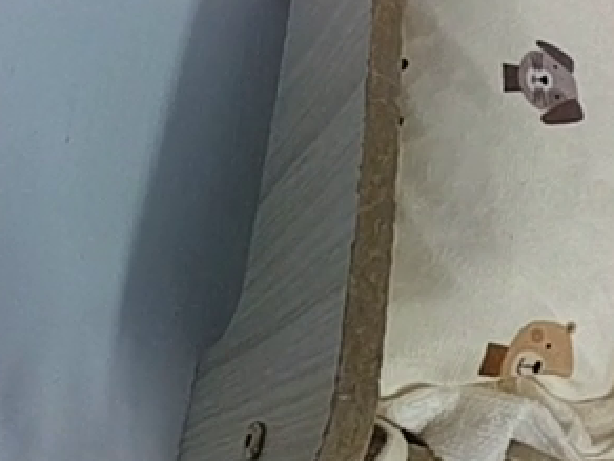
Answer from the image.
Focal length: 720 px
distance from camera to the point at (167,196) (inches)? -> 13.6 in
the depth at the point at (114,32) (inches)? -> 14.6 in
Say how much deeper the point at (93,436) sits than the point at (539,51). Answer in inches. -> 2.7 in
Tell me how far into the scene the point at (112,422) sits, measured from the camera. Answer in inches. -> 11.5 in
